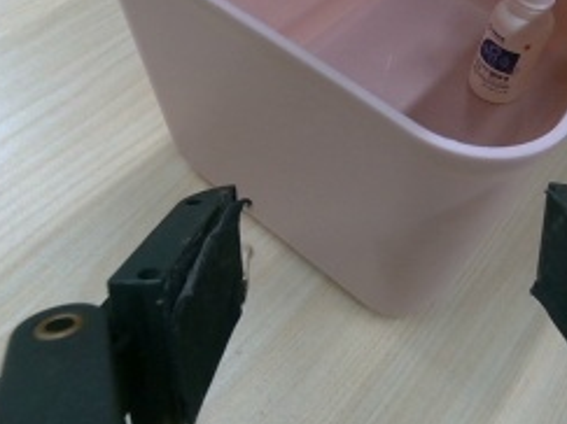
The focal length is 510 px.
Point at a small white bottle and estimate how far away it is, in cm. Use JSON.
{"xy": [521, 24], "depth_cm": 24.7}
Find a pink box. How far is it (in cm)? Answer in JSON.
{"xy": [306, 5], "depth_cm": 29.1}
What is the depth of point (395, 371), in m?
0.203
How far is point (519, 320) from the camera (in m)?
0.219
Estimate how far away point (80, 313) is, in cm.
6.8
